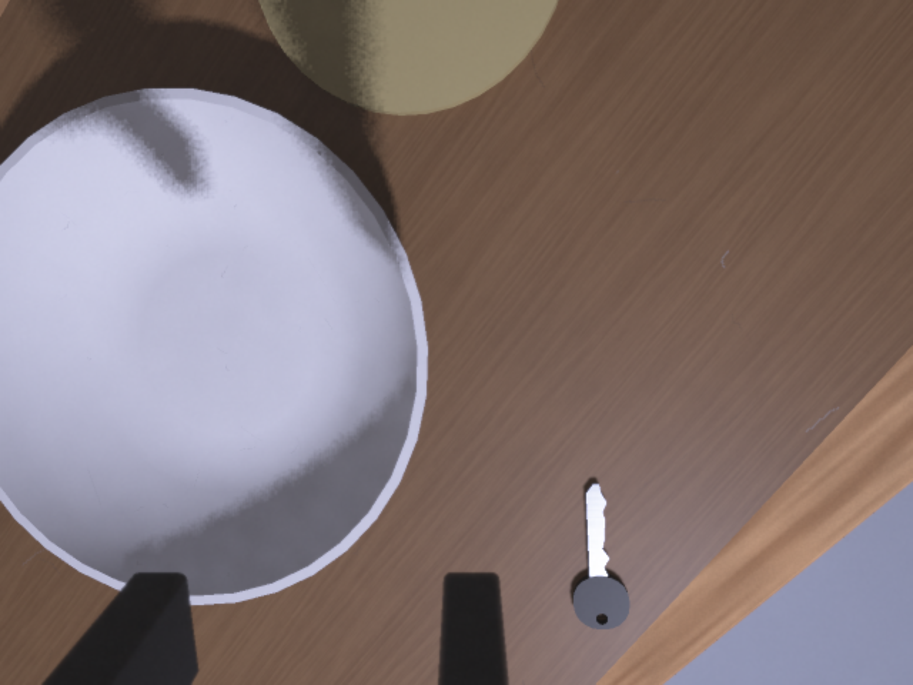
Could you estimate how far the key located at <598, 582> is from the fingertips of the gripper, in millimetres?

Around 135 mm.

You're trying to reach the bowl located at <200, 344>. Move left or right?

Left.

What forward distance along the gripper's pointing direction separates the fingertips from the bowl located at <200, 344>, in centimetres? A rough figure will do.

Around 13 cm.

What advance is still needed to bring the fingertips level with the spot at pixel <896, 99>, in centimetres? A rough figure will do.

Around 11 cm.

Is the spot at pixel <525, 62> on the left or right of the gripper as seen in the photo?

Right.

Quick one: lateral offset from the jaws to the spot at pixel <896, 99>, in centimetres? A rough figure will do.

15 cm right.

